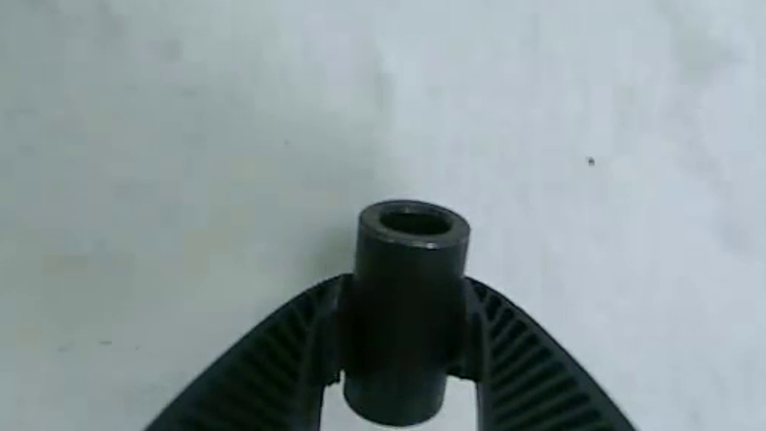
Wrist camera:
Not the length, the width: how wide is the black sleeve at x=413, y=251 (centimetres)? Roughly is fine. 2 centimetres
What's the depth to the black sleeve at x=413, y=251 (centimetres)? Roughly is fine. 11 centimetres
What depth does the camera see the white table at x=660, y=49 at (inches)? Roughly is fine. 5 inches
